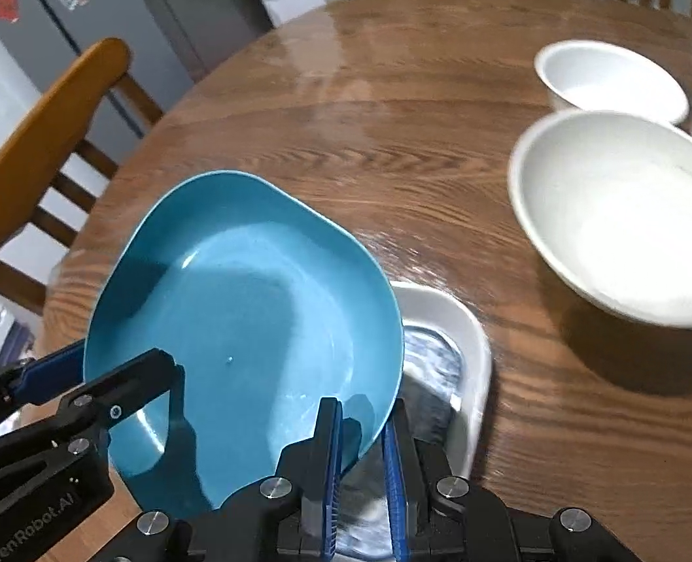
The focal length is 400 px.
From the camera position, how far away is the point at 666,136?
0.558ft

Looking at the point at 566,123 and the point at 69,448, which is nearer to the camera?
the point at 69,448

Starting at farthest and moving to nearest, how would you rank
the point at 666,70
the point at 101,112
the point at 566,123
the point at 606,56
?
the point at 101,112, the point at 666,70, the point at 606,56, the point at 566,123

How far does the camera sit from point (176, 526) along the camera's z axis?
0.213 feet

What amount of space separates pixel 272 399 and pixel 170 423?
0.05 m

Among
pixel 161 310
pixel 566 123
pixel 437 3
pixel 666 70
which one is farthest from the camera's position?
pixel 437 3

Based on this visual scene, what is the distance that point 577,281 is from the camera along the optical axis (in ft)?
0.47

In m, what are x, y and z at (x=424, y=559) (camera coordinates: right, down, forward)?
(0.015, 0.053, 0.063)

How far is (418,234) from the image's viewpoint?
248 millimetres

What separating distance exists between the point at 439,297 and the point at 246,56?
49.5cm

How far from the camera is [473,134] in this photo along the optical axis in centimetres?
28.2

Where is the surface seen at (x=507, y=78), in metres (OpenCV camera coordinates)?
(0.145, -0.187, 0.312)

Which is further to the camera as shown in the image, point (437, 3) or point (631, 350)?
point (437, 3)

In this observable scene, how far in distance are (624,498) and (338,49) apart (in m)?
0.50

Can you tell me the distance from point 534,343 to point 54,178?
597 millimetres

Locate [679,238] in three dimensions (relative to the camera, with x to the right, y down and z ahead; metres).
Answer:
(0.193, -0.029, 0.175)

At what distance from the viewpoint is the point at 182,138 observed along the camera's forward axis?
0.42 metres

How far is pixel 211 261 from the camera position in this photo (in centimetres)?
16.1

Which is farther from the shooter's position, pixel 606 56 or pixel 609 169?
pixel 606 56

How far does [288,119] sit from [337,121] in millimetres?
56

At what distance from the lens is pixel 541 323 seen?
195mm

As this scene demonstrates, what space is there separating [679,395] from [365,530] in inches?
6.86

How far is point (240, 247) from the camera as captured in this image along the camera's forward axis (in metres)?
0.16
